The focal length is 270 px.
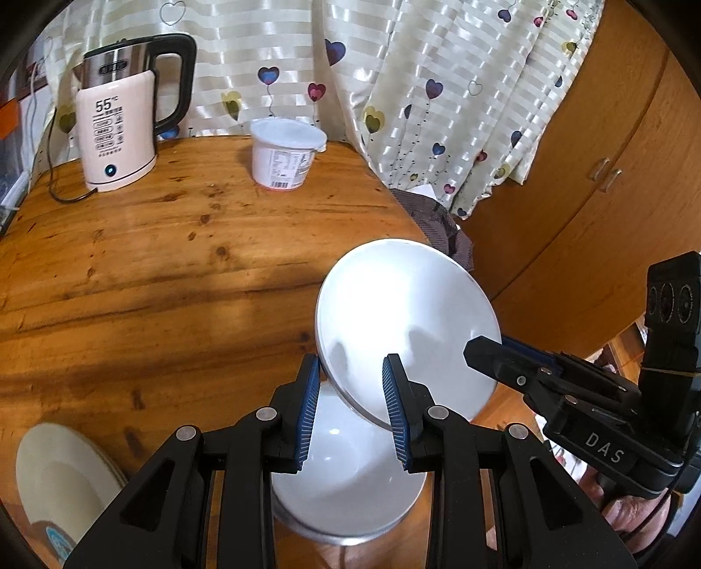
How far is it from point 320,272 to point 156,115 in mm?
411

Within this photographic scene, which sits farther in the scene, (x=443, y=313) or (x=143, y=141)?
(x=143, y=141)

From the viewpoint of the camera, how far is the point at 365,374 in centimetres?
14.5

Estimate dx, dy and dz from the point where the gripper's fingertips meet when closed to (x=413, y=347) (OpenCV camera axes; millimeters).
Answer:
(43, 0, 38)

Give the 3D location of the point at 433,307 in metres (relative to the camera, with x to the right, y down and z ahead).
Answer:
(0.057, 0.009, 0.171)

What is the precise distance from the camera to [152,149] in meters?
0.309

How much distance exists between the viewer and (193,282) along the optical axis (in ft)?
0.815

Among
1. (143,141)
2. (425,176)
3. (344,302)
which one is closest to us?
(344,302)

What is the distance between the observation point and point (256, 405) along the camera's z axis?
0.668 feet

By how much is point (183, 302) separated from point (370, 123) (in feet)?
2.069

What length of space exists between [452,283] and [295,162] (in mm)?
292

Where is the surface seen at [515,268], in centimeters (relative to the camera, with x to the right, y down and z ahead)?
(62.2, -9.3, 86.0)

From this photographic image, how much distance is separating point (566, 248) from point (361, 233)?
76.5cm

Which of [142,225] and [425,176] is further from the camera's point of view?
[425,176]

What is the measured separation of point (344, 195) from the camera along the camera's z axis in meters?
0.434

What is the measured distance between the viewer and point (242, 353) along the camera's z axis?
0.226m

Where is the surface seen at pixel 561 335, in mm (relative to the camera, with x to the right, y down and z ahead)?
(759, 151, 730)

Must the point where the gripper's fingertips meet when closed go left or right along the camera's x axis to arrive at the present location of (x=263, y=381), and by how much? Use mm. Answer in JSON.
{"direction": "left", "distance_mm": 74}

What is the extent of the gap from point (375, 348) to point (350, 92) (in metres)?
0.525

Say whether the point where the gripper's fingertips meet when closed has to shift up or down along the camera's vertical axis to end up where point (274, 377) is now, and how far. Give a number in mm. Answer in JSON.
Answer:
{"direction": "down", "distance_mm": 40}

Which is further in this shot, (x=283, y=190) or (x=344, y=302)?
(x=283, y=190)

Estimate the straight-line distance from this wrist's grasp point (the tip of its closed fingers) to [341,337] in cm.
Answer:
1.7

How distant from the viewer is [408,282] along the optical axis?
16.9cm

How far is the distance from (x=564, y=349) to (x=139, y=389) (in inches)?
43.79

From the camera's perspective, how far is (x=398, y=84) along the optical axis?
0.484 meters

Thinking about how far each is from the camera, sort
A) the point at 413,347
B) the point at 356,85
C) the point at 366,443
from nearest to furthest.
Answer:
1. the point at 413,347
2. the point at 366,443
3. the point at 356,85

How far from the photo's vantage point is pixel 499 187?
0.836 m
